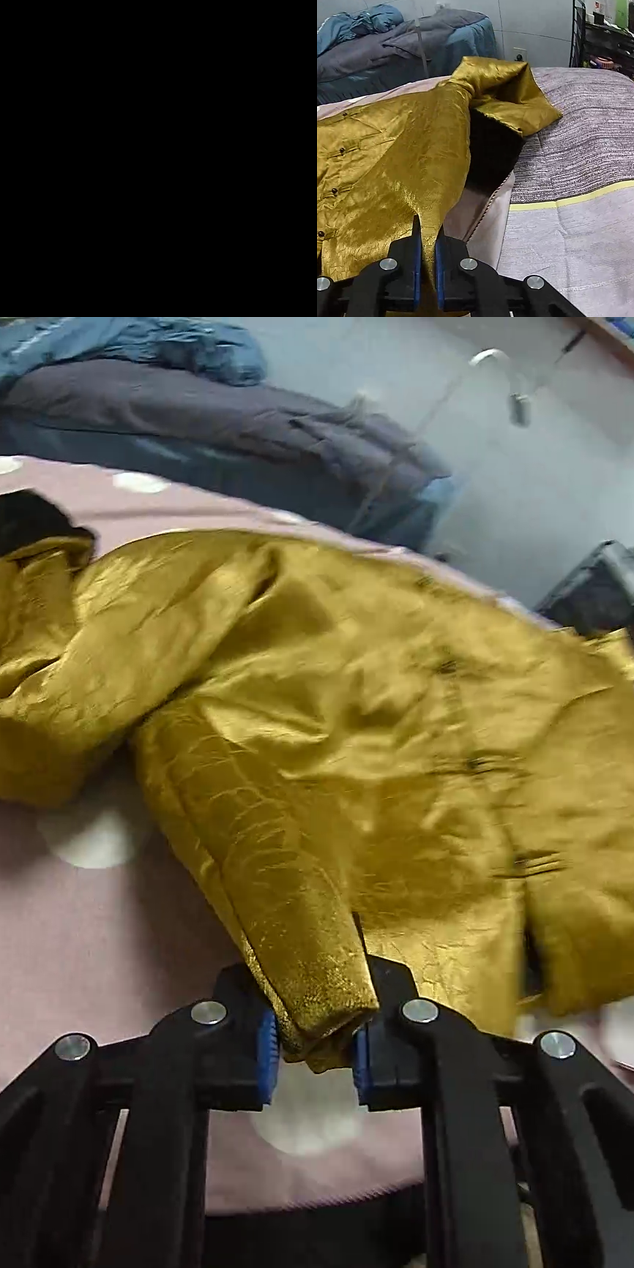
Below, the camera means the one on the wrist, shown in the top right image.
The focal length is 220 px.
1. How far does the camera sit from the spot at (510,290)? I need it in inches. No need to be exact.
I'd estimate 3 in.
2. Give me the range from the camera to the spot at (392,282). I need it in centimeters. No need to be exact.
I'd say 7 cm.
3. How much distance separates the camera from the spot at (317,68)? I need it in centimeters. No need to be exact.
About 111 cm.
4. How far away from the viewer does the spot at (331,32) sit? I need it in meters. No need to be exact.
Close to 1.25 m.
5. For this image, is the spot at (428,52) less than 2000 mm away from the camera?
Yes.
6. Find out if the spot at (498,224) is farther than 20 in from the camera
No.
